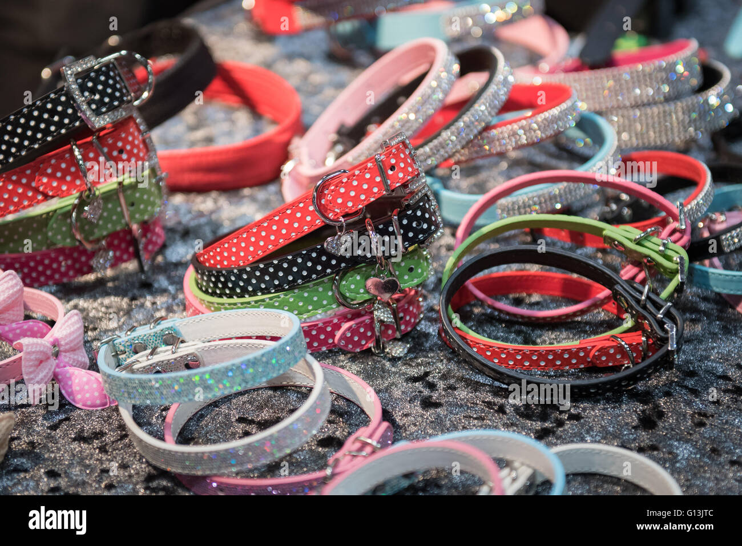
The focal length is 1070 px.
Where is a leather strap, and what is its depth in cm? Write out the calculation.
Location: (571, 355)
Endpoints: (442, 314), (680, 343)
Span in the image = √((680 - 442)² + (343 - 314)²) = 240 px
Actual span ≈ 9.4 cm
Distance from the camera = focal length · actual span / span in the image = 1070 · 9.4 / 240 = 41.9 cm
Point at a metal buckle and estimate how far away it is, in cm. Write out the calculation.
Location: (83, 101)
Endpoints: (69, 94), (153, 80)
Span in the image = √((153 - 69)² + (94 - 80)²) = 85 px
Actual span ≈ 3.5 cm
Distance from the camera = focal length · actual span / span in the image = 1070 · 3.5 / 85 = 44.1 cm
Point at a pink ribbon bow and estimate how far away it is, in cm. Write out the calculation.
Location: (62, 365)
Endpoints: (40, 338), (99, 409)
Span in the image = √((99 - 40)² + (409 - 338)²) = 92 px
Actual span ≈ 3.6 cm
Distance from the camera = focal length · actual span / span in the image = 1070 · 3.6 / 92 = 41.9 cm
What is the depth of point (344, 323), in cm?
43.6
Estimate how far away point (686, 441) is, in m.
0.388
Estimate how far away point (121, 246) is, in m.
0.499
